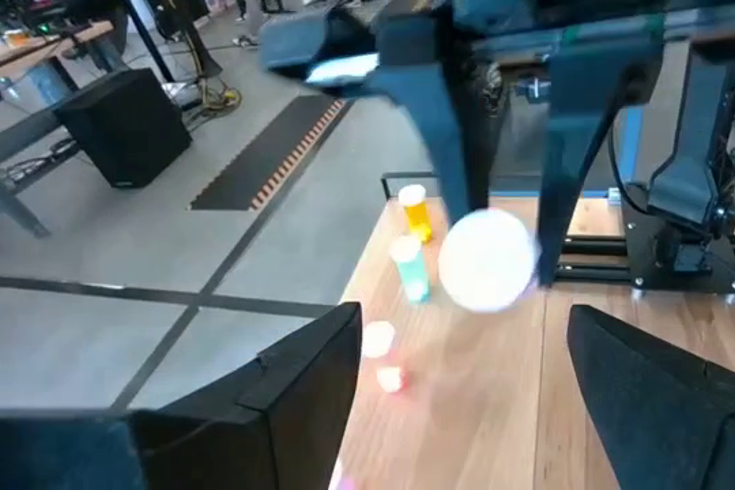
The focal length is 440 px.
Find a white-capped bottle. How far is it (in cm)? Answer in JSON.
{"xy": [483, 262], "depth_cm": 13.5}
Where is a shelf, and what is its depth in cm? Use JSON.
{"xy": [459, 407], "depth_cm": 33.1}
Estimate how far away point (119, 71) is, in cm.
317.1
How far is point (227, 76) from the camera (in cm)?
448.8
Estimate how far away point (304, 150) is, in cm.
301.6
